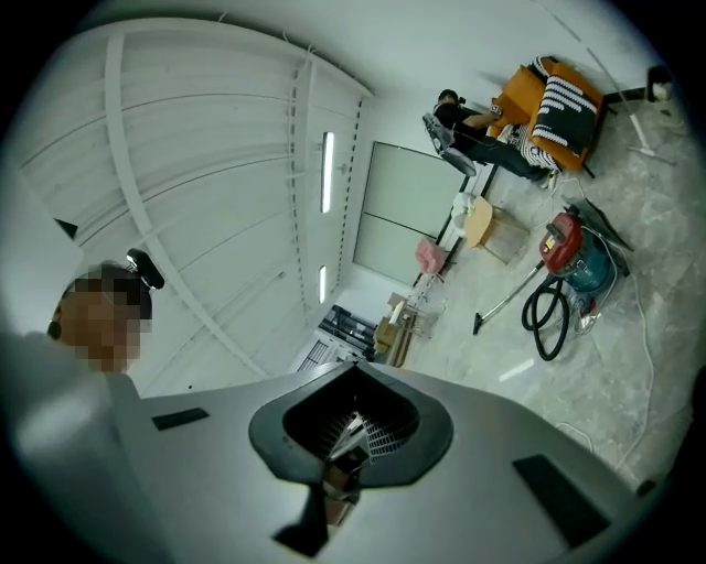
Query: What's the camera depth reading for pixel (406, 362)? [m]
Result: 3.71 m from the camera.
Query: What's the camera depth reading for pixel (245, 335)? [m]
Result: 2.42 m from the camera.
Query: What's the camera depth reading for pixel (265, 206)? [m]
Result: 1.88 m from the camera.
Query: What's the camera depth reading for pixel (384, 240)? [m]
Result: 4.51 m from the camera.
